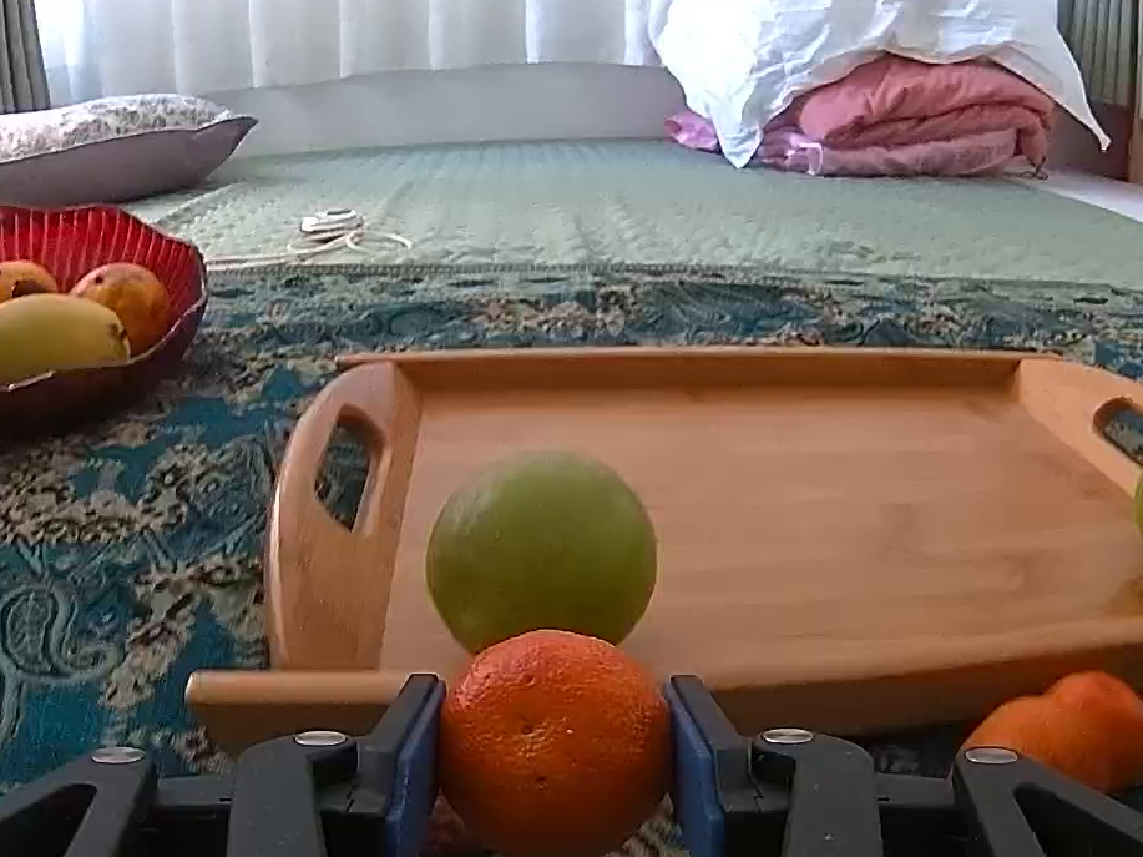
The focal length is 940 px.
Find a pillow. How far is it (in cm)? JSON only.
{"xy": [111, 149], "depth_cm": 117.5}
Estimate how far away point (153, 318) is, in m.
0.492
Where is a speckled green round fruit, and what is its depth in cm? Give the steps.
Location: (547, 543)
Edges: (426, 555), (654, 543)
Span in the image = sqrt((654 - 426)**2 + (555 - 543)**2) = 228 px
Physical span ~ 5.7 cm
Depth = focal length * physical span / span in the image = 940 * 5.7 / 228 = 23.5 cm
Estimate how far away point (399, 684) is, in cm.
21.5
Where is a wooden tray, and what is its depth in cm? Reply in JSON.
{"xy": [893, 537], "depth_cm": 31.3}
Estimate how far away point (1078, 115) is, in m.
1.328
